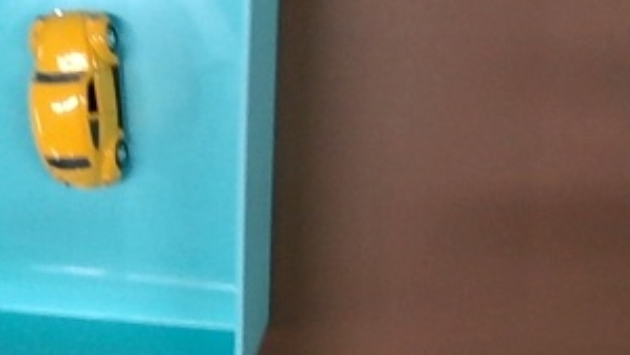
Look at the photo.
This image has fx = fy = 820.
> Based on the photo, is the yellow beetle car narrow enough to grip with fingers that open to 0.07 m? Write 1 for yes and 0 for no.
1
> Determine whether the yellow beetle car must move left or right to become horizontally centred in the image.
right
